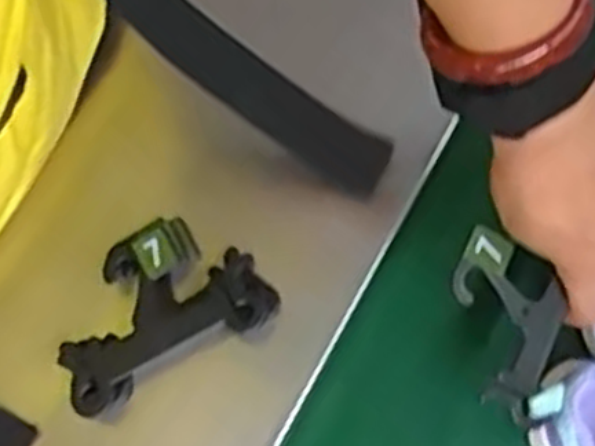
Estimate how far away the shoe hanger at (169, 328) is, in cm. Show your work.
Endpoints: (57, 362), (249, 253)
Actual size ≈ 11.4 cm
Apparent size = √((249 − 57)² + (362 − 253)²) = 221 px
Focal length ≈ 990 px
Depth = focal length × actual size ÷ apparent size = 990 × 11.4 ÷ 221 = 51.1 cm
